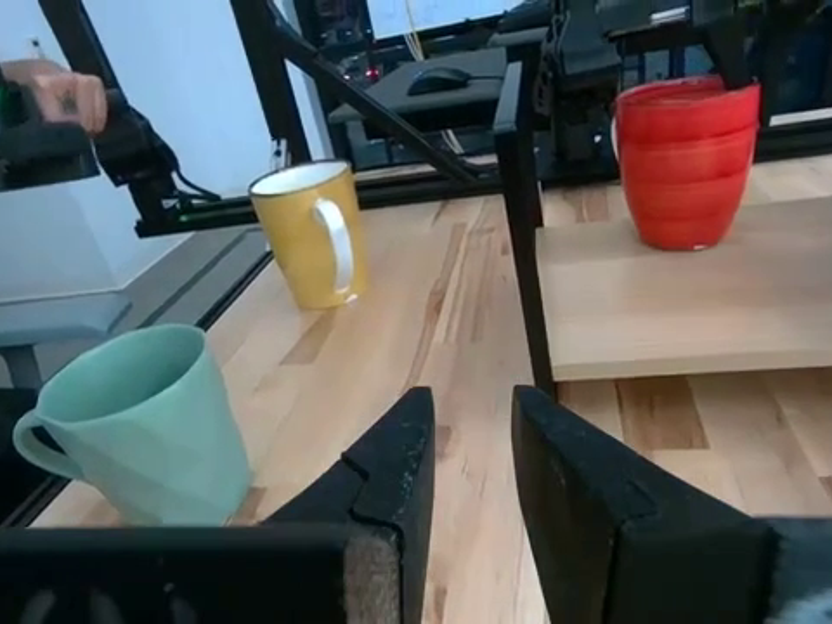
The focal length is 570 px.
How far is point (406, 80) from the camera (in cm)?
118.3
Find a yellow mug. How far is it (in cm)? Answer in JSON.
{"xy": [302, 196], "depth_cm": 46.1}
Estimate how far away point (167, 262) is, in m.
3.081
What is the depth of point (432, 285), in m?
0.532
